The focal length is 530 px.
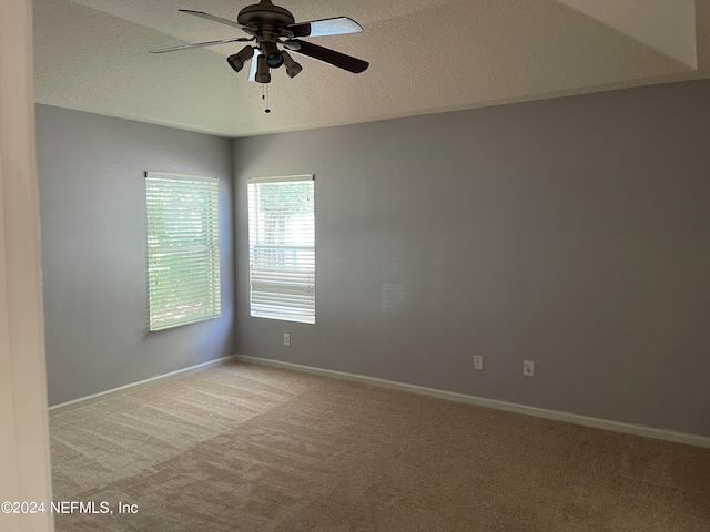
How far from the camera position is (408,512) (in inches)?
111

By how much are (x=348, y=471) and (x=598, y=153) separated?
281 centimetres

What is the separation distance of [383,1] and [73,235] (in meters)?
3.03

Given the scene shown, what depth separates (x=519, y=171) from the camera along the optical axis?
13.5 feet

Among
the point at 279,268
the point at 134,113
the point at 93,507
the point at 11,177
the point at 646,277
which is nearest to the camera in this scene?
the point at 11,177

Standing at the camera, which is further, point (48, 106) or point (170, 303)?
point (170, 303)

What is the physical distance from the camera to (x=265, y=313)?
5.70 m

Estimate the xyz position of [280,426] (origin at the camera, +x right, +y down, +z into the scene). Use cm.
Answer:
(-57, 121, 400)

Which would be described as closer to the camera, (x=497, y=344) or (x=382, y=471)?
(x=382, y=471)

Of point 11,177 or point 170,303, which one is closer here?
point 11,177

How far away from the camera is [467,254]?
439 cm

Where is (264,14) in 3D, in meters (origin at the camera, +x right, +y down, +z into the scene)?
(-0.37, -1.01, 2.13)

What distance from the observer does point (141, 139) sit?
188 inches

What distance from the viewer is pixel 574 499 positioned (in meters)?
2.96

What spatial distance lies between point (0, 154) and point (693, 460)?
4106mm

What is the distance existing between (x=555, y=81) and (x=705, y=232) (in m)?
1.41

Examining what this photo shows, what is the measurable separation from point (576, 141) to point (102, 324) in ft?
13.4

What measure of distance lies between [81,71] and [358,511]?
3.36m

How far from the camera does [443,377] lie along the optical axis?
461 centimetres

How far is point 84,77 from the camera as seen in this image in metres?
3.71

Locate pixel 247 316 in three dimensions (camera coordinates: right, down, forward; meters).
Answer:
(-1.18, 0.56, 5.82)

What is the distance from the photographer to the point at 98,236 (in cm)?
445

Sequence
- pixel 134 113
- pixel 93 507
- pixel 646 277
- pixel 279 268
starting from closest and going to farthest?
pixel 93 507 → pixel 646 277 → pixel 134 113 → pixel 279 268
